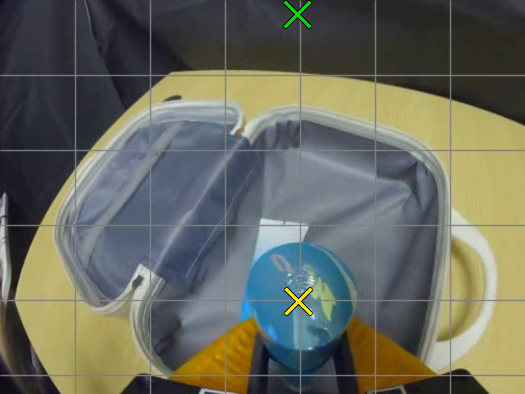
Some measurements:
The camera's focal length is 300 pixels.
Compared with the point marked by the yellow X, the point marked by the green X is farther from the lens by 0.414 m.
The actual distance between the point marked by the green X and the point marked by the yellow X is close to 0.619 m.
